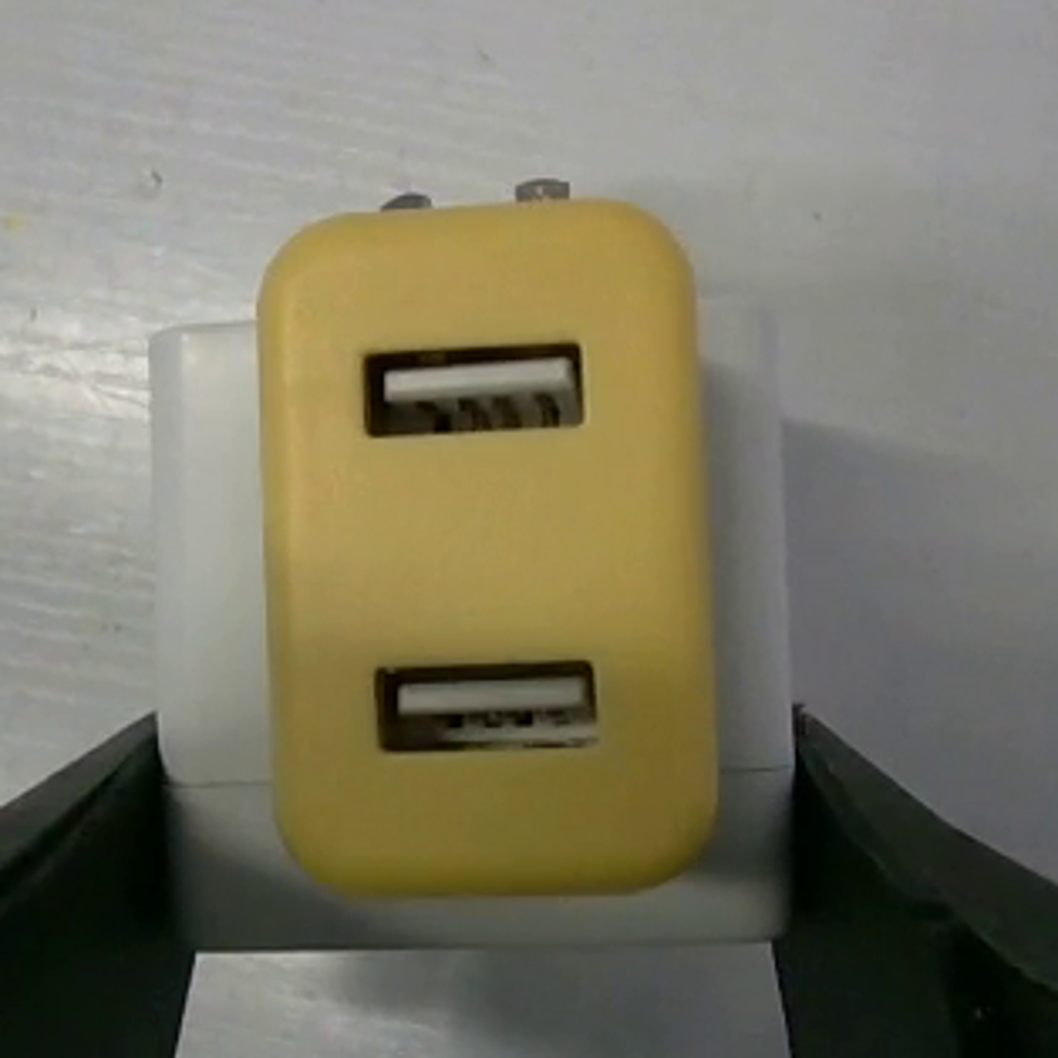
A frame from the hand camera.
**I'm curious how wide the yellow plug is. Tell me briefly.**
Measured across, the yellow plug comes to 34 millimetres.

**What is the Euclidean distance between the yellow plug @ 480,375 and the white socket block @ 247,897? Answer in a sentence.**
The real-world distance between the yellow plug @ 480,375 and the white socket block @ 247,897 is approximately 54 millimetres.

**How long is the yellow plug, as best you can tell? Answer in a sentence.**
Based on the photo, the length of the yellow plug is estimated at 53 millimetres.

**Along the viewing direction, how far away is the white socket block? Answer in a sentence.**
The camera is separated from the white socket block by 121 millimetres.

